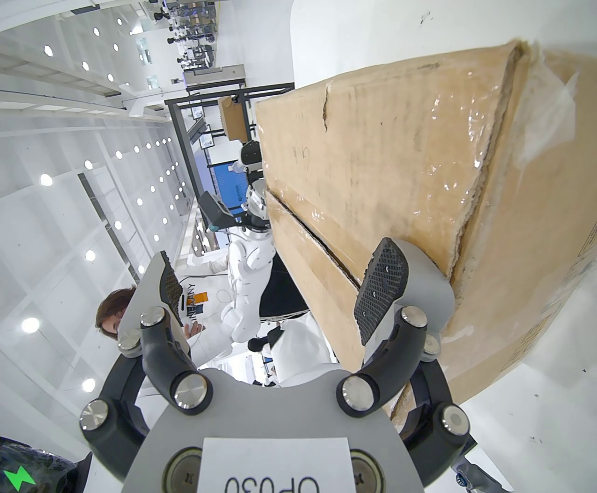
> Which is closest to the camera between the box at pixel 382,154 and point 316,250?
the box at pixel 382,154
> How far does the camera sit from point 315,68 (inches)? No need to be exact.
16 inches
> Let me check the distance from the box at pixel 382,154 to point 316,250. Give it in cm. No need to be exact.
11 centimeters
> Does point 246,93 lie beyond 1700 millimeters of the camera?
no
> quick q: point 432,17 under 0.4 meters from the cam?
yes
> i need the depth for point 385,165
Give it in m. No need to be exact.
0.09 meters
